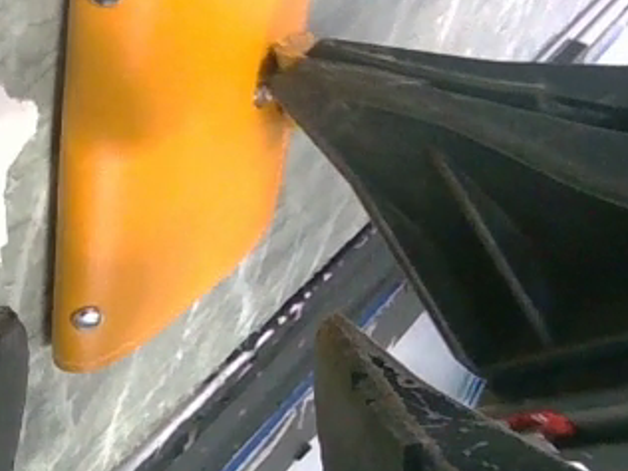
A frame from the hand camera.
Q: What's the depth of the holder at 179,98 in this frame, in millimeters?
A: ~167mm.
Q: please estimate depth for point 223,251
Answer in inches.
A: ~8.5in.
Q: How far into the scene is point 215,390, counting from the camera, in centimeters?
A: ~29.4cm.
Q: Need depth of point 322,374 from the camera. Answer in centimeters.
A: ~13.0cm.
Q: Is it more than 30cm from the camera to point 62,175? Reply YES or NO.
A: NO.
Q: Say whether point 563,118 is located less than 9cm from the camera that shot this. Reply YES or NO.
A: NO.
